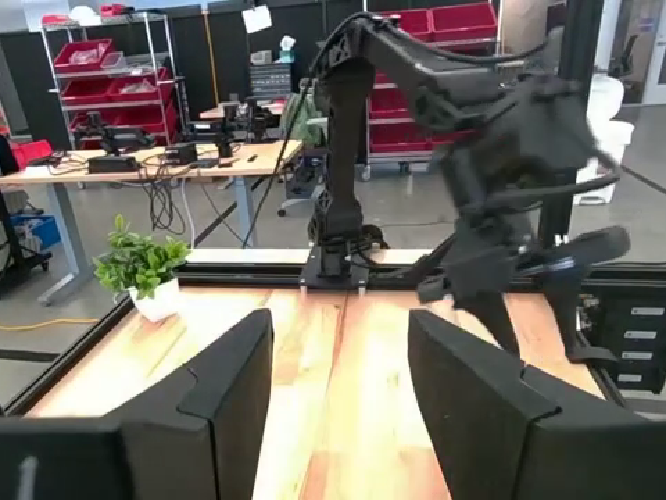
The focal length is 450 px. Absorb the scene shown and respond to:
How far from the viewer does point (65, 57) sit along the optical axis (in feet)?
15.17

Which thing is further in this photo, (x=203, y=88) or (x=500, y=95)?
(x=203, y=88)

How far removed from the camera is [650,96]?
5.20 metres

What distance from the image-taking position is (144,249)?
28.37 inches

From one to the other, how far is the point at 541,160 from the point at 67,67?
5.56 metres

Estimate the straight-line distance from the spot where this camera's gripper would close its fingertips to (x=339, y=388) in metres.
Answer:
0.51

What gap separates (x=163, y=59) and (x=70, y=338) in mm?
3542

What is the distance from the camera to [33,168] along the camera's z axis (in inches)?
92.98

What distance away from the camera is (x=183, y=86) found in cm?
482.8

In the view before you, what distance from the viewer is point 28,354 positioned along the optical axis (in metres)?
2.13

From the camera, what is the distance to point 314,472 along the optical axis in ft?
1.55

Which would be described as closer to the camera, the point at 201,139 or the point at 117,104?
the point at 201,139

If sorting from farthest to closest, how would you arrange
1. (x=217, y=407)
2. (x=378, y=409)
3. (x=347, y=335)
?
(x=347, y=335) > (x=378, y=409) > (x=217, y=407)

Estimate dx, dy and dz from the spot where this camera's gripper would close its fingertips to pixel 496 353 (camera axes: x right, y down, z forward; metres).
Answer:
(0.027, -0.001, -0.027)

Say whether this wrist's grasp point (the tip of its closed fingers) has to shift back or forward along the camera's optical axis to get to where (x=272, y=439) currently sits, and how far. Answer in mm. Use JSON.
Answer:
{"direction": "forward", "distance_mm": 404}

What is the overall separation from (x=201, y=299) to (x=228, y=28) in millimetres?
4559

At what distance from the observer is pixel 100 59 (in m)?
4.61

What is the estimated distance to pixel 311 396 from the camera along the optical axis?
0.58 meters

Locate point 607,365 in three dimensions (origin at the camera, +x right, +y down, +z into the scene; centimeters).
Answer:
(36.1, 15.4, 61.4)

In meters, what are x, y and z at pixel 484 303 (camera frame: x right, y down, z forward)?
(0.146, 0.052, 0.444)

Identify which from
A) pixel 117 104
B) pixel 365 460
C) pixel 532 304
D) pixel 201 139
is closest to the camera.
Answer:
pixel 365 460

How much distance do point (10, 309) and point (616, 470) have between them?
3195 mm

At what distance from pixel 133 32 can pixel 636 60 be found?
17.861 ft

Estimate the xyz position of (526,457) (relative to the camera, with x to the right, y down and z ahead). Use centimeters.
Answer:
(2.6, 2.8, 6.2)

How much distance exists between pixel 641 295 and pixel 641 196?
142.91 inches

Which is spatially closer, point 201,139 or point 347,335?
point 347,335

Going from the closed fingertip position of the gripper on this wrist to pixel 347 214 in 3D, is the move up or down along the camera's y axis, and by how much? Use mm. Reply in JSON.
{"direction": "up", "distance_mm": 82}
